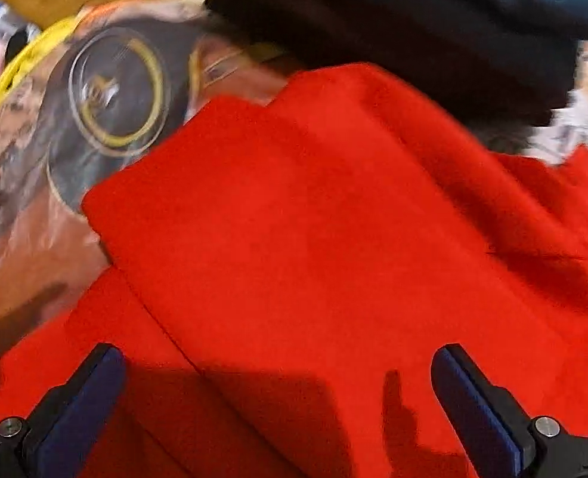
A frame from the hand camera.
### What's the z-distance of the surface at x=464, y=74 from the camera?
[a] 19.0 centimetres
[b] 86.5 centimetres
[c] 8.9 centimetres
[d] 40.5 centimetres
a

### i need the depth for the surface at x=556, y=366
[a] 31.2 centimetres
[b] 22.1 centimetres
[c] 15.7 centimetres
c

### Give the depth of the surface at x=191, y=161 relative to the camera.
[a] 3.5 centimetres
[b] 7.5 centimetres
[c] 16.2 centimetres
c

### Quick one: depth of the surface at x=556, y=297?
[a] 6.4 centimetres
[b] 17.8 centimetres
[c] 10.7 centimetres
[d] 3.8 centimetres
b

